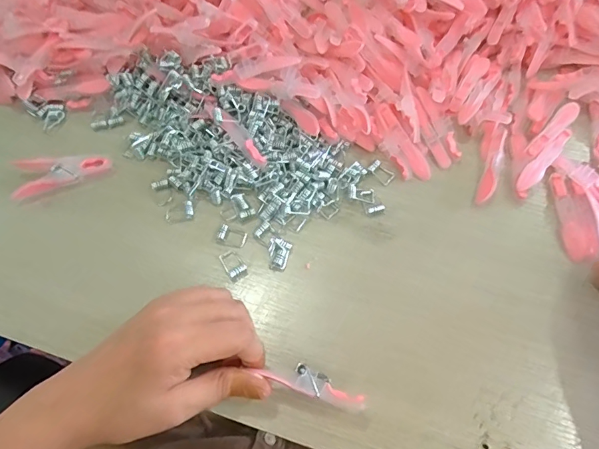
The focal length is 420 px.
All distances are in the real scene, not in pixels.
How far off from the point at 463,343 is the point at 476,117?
196mm

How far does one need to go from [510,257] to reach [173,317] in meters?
0.250

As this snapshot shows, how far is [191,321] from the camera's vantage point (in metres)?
0.239

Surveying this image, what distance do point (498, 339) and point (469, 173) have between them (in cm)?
14.2

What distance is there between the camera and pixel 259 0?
1.338 feet

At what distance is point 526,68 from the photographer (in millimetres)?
410

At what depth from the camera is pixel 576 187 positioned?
342 millimetres

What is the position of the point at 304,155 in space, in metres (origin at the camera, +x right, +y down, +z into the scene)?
(0.004, -0.058, 0.352)

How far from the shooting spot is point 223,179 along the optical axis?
1.120 feet

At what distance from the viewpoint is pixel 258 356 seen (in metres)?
0.252

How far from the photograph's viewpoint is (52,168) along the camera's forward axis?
13.37 inches

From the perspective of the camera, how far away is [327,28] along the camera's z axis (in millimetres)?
412

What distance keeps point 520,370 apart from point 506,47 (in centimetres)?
30.5

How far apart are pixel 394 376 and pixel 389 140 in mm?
194

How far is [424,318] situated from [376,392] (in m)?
0.062

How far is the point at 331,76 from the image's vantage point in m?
0.376

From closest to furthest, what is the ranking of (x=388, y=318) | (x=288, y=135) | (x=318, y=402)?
(x=318, y=402), (x=388, y=318), (x=288, y=135)

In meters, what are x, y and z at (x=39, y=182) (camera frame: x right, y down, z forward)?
(-0.210, -0.034, 0.338)

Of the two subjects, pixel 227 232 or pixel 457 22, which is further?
pixel 457 22

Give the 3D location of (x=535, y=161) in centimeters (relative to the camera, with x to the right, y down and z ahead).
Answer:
(19.5, -5.2, 34.6)

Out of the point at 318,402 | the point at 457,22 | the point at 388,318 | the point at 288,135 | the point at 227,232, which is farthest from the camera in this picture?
the point at 457,22

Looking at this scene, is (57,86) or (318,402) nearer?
(318,402)

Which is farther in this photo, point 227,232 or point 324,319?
point 227,232
